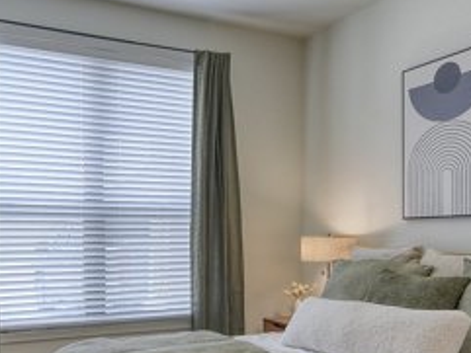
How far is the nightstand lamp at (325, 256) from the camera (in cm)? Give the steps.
Edges: (299, 244), (357, 244)
True size ~ 37.3 cm
Apparent size = 357 - 299 = 58 px
Focal length ~ 570 px
Distance = focal length * true size / apparent size = 570 * 37.3 / 58 = 366.6 cm
